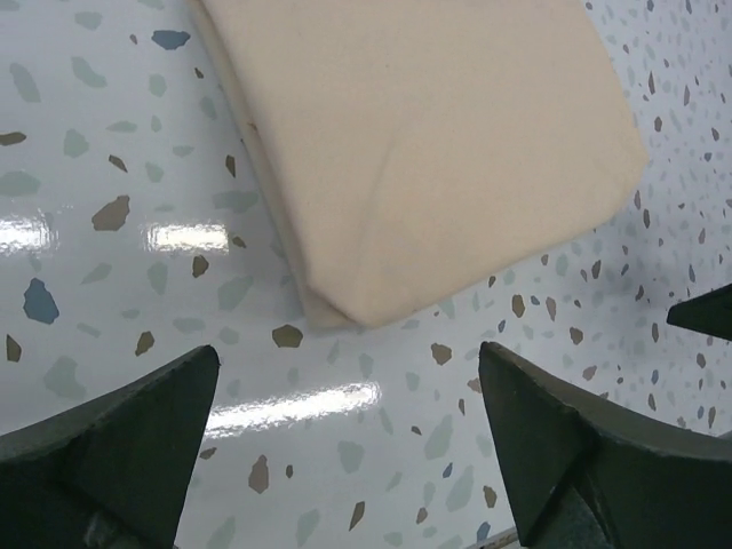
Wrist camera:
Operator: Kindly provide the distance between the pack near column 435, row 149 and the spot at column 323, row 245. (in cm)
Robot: 9.4 centimeters
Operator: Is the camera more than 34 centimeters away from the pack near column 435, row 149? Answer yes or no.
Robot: No
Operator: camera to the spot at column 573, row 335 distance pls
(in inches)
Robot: 15.6 inches
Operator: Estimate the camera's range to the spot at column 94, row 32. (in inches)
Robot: 8.8 inches
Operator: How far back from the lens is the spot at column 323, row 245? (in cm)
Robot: 21.3 centimeters
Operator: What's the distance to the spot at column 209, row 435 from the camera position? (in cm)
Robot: 24.2 centimeters
